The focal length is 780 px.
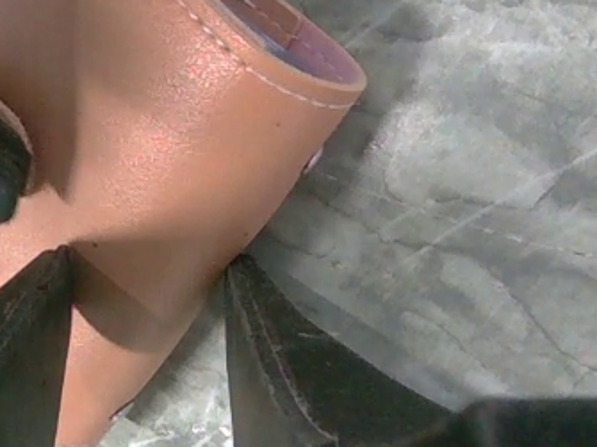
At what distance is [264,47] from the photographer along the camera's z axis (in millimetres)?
114

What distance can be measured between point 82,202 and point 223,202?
0.095ft

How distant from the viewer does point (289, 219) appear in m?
0.147

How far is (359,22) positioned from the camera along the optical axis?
13.1cm

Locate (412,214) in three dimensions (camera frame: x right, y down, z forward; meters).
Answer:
(0.018, -0.002, 0.135)

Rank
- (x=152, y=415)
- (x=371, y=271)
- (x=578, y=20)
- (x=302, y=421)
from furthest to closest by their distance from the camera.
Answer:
(x=152, y=415), (x=371, y=271), (x=578, y=20), (x=302, y=421)

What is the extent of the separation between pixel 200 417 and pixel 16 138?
75 mm

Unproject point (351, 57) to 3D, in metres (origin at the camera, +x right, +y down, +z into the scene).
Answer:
(0.009, -0.028, 0.132)

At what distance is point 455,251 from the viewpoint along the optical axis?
0.436 ft

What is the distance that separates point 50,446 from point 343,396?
5.6cm

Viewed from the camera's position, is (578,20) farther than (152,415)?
No

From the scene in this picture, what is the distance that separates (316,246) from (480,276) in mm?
29

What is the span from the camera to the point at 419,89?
0.129 meters

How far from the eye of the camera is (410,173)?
13.3 centimetres

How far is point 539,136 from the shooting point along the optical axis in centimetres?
12.2

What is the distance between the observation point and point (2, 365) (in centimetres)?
8.6

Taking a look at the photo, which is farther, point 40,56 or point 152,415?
point 152,415

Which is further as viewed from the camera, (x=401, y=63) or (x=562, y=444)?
(x=401, y=63)

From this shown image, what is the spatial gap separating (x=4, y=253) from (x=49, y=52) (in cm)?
4.5

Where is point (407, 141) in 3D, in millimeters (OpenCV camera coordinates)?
(17, -14, 132)

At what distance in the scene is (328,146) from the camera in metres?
0.139

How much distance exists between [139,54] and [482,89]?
5.4cm

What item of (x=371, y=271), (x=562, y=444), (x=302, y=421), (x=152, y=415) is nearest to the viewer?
(x=562, y=444)
